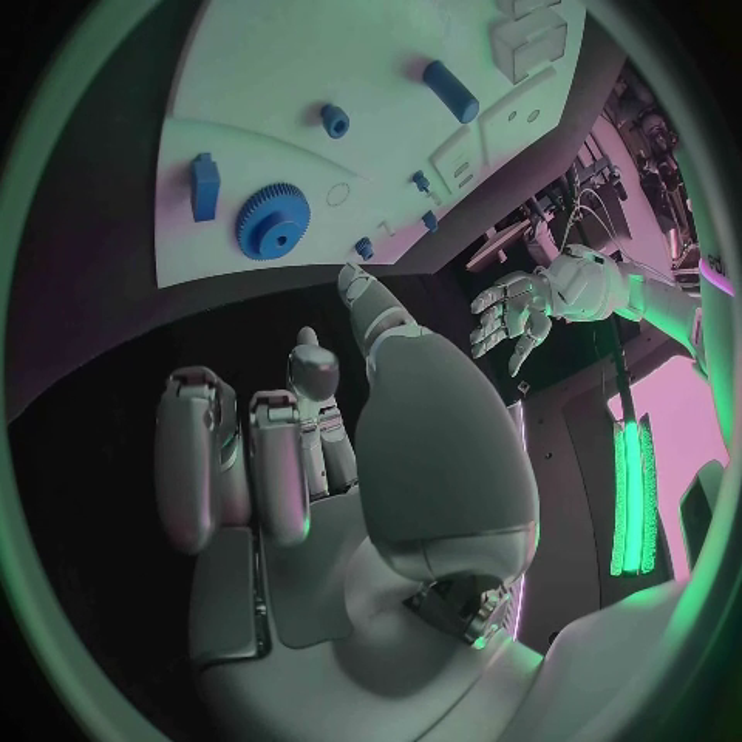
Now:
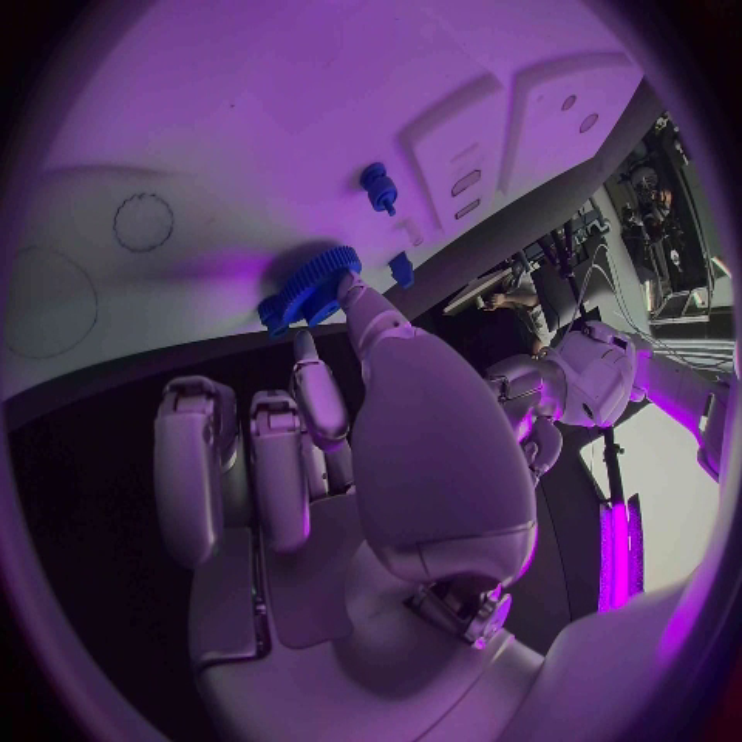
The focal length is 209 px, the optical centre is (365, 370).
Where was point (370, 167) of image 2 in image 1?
[416, 173]
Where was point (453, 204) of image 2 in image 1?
[456, 181]
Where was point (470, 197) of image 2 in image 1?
[465, 175]
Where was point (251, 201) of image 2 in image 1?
[373, 189]
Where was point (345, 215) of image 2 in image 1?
[404, 194]
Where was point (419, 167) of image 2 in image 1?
[437, 170]
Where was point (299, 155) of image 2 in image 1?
[393, 172]
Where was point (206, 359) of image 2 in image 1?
[313, 283]
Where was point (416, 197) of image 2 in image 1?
[436, 180]
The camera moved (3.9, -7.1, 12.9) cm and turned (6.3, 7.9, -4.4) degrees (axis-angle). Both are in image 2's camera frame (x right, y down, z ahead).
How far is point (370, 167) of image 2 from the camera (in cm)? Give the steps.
In image 1: (416, 173)
Lens distortion: too large to triangulate
Estimated depth: about 8.1 cm
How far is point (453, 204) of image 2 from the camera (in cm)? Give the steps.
In image 1: (456, 181)
Lens distortion: too large to triangulate
Estimated depth: about 12.8 cm
